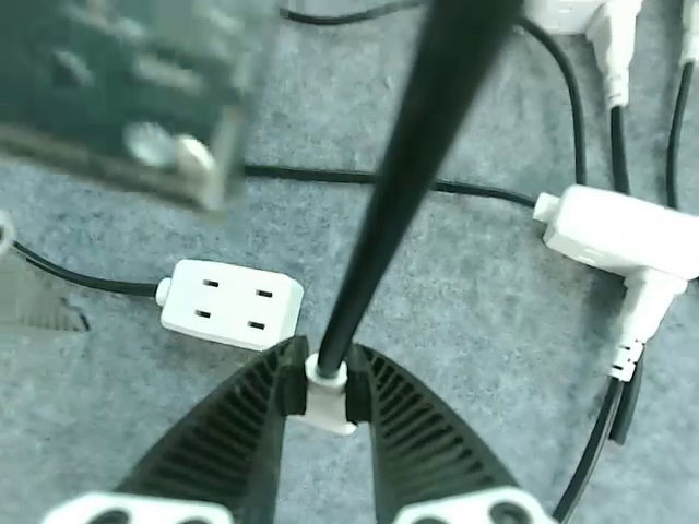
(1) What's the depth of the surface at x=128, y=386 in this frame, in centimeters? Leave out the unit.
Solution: 19.8
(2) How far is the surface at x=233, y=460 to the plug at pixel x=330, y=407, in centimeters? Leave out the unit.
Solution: 4.4
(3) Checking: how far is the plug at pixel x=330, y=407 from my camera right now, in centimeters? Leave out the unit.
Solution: 12.8
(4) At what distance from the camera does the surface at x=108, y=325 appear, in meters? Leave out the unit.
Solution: 0.204
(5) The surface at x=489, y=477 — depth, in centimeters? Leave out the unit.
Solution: 8.2
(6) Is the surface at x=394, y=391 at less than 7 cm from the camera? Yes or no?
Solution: No.
